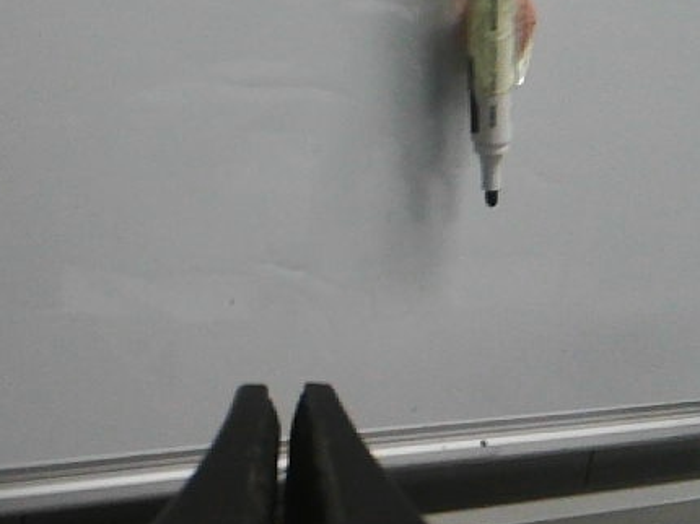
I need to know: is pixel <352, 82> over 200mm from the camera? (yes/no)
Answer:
yes
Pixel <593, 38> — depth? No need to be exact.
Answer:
315mm
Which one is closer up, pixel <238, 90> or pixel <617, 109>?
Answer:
pixel <238, 90>
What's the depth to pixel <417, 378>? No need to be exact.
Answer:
347mm
